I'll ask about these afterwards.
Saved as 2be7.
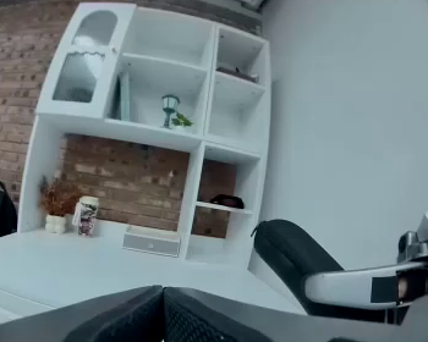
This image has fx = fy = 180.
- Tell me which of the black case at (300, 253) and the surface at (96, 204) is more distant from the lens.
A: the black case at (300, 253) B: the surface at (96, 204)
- B
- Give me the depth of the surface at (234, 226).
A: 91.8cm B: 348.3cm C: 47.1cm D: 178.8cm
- A
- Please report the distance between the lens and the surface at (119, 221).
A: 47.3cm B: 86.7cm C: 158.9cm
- B
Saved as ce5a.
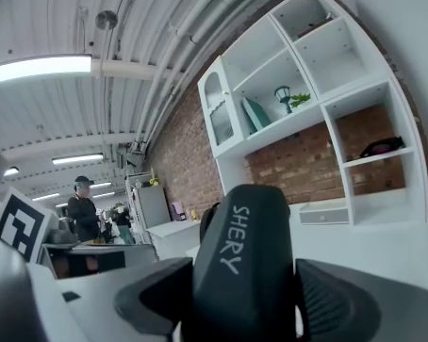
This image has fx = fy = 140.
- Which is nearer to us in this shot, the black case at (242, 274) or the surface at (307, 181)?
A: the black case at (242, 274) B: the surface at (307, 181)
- A
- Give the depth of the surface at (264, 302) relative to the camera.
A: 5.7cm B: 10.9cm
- A
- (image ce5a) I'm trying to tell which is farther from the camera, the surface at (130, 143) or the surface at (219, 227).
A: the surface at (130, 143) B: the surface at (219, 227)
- A
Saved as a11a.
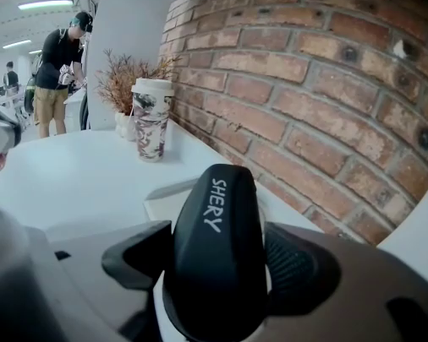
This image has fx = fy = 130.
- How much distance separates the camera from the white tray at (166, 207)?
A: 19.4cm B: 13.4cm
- B
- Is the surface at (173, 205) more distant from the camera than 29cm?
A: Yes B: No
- B
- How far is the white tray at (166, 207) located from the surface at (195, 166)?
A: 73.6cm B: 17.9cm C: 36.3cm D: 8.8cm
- B
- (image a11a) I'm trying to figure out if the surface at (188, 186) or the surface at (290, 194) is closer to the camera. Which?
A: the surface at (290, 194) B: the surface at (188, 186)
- B
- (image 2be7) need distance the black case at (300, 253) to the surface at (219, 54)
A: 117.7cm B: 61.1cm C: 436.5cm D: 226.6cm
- A
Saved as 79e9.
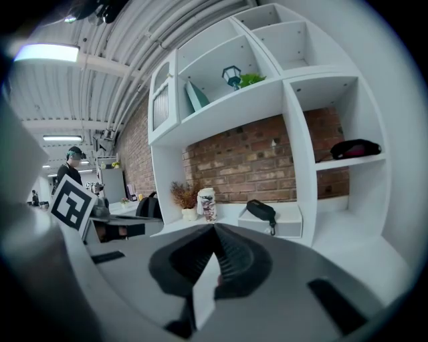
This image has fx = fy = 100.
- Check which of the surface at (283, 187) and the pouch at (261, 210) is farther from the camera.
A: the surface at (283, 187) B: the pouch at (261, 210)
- A
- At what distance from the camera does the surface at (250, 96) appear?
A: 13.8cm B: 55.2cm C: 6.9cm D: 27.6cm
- D
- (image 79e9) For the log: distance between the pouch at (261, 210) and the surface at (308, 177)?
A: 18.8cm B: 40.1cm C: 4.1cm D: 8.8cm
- A
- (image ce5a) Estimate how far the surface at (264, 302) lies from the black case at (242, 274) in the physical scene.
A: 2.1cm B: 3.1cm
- A
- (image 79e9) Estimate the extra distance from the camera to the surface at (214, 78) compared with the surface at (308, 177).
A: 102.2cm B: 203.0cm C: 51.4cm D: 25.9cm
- D
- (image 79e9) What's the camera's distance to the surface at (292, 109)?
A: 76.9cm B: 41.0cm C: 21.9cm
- C
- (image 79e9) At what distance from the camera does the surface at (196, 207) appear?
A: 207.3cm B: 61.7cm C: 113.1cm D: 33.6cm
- B
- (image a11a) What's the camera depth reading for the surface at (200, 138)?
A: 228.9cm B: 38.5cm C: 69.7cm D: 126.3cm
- B
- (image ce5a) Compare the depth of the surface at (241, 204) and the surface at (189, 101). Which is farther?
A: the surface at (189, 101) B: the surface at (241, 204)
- A
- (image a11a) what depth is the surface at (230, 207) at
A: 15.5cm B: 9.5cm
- B
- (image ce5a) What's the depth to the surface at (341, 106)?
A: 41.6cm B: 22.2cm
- A
